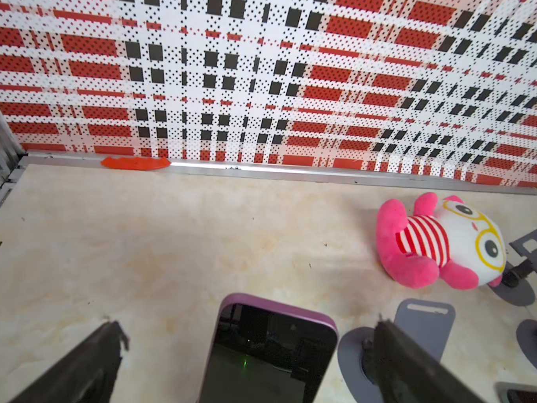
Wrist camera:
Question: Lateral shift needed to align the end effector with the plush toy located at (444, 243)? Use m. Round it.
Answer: Right by 0.28m.

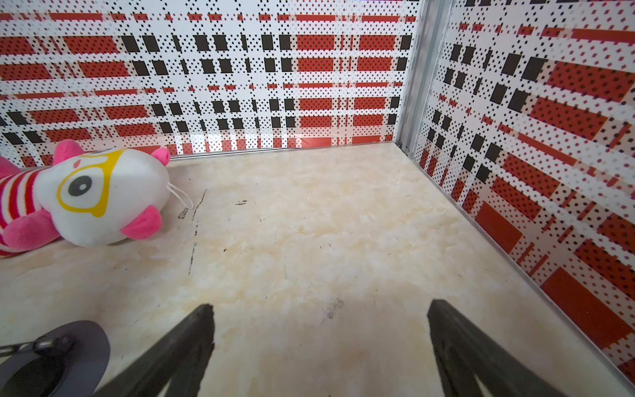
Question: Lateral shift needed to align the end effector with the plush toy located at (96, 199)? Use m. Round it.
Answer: Left by 0.22m.

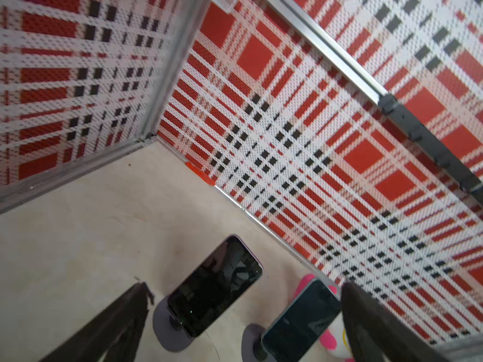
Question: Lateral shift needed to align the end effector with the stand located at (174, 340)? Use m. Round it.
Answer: Left by 0.11m.

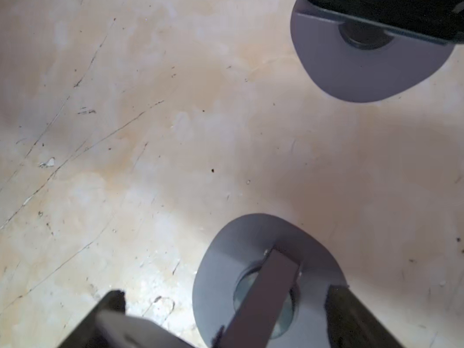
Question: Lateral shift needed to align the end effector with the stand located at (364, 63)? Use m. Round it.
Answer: Right by 0.08m.

